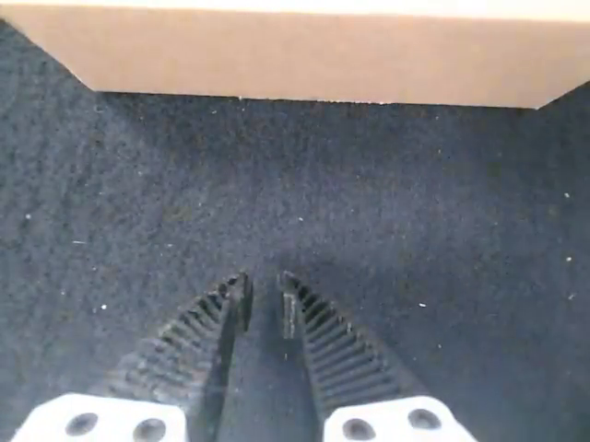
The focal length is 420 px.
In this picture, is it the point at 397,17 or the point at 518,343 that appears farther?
the point at 518,343

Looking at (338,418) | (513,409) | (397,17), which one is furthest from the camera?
(513,409)

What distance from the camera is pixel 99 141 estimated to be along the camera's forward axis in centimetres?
15.0

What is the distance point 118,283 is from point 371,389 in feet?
0.316

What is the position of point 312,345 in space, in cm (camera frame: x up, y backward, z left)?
(-3.0, -9.8, -0.5)

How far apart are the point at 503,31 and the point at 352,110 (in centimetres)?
5.6

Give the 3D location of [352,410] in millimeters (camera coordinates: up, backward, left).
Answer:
(-35, -76, -11)

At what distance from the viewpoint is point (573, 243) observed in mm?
158

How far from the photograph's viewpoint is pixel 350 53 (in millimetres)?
124

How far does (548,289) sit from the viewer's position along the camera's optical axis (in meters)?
0.151

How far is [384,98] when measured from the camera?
15.2 cm

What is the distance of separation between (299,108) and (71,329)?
0.110 m

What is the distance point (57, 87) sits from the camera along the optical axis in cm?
15.8

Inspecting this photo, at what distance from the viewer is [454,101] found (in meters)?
0.153

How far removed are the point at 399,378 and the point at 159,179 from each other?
0.103 m

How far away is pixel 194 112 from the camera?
151 mm

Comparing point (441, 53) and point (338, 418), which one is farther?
point (441, 53)

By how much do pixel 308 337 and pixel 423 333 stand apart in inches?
2.55

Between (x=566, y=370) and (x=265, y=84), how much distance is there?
14.7cm

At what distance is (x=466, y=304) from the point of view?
0.490 feet

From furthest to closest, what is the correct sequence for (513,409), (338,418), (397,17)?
(513,409), (397,17), (338,418)

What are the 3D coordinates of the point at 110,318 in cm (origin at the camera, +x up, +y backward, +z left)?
(-3.5, -14.3, 6.1)
